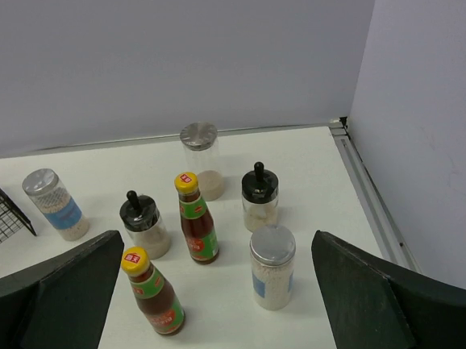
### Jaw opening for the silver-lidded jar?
It measures about 5.5 cm.

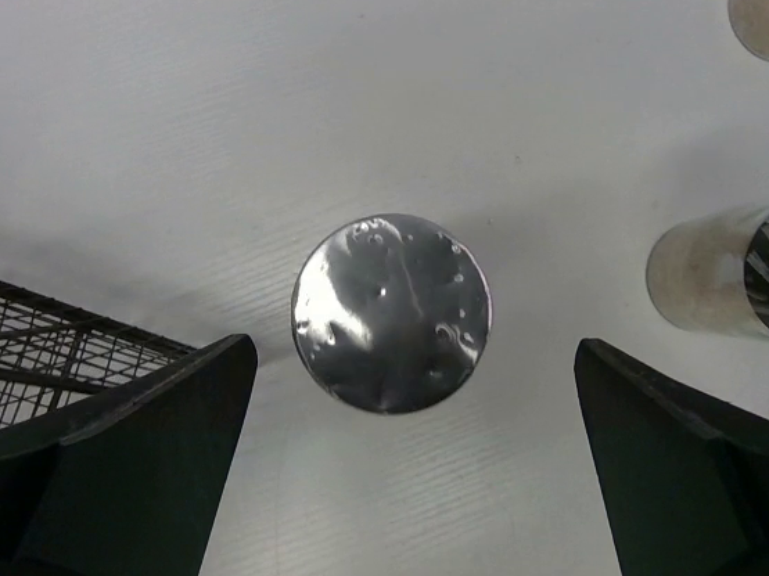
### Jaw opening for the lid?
It measures about 5.4 cm.

